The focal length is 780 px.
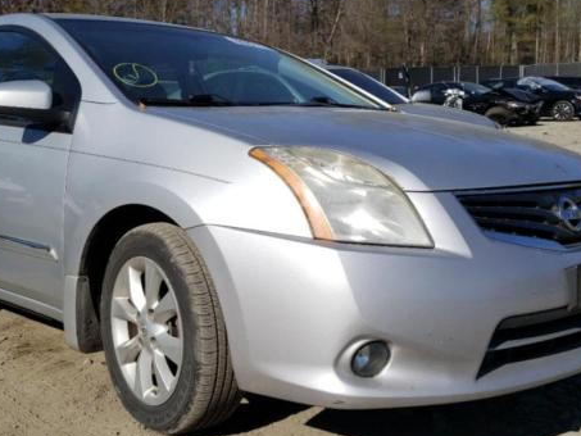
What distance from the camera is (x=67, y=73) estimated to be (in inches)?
126

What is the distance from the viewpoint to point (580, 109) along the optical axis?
25137mm

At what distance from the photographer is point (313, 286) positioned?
2246 mm

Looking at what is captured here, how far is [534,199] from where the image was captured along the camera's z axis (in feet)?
8.51

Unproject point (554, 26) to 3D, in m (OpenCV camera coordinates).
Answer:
(18.43, -13.39, 56.10)

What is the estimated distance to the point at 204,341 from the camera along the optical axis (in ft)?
8.05

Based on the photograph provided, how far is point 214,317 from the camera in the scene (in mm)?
2460

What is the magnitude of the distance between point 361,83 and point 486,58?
167ft

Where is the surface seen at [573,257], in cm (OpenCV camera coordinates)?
(90, 13, 255)

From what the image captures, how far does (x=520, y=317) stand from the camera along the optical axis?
2391mm

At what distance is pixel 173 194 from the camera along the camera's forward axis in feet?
8.38

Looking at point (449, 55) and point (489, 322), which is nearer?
point (489, 322)

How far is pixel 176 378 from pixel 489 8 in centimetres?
5670

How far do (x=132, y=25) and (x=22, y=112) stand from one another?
33.0 inches

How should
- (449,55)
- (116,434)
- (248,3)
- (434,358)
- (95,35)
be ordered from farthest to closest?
(449,55) > (248,3) > (95,35) > (116,434) > (434,358)

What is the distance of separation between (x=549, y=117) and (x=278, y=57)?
76.9 feet

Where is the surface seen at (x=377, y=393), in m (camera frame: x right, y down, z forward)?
(0.25, 0.51, 2.30)

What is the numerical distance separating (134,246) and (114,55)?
3.24ft

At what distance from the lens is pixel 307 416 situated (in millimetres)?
2972

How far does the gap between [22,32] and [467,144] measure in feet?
6.79

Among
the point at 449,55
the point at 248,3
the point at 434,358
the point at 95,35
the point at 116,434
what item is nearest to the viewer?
the point at 434,358

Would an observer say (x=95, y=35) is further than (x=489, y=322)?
Yes
